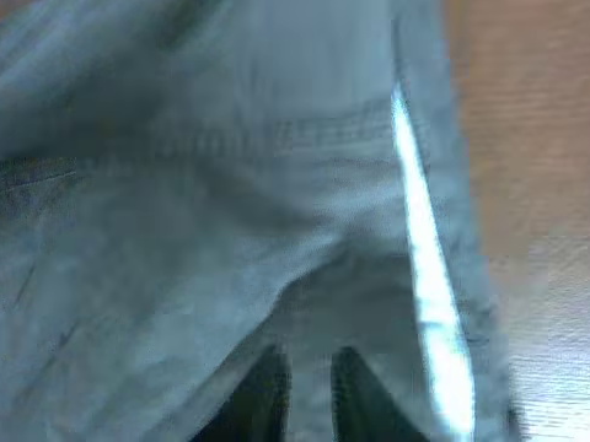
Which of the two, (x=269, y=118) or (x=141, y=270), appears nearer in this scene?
(x=269, y=118)

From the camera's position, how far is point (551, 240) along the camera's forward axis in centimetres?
15.9

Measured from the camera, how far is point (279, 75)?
0.186 m

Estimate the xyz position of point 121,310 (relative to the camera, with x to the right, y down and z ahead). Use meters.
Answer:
(-0.094, 0.049, 0.220)

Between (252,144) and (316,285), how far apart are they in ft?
0.244

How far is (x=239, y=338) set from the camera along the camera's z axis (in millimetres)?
201

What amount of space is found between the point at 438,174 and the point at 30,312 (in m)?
0.239

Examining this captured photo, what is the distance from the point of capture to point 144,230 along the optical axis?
0.702 feet

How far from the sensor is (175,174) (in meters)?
0.207

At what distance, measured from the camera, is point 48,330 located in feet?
0.767

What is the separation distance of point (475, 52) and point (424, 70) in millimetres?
21

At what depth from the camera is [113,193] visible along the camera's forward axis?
0.218m

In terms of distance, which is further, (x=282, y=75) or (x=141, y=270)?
(x=141, y=270)

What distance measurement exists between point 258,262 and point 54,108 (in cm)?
14.5

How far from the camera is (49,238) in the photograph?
231 millimetres

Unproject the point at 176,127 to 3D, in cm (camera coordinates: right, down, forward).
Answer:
(-6.0, -4.8, 20.5)

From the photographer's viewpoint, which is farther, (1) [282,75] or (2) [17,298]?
(2) [17,298]

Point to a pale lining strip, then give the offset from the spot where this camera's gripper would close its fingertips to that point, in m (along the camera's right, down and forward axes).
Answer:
[429,283], offset (0.056, -0.007, 0.079)
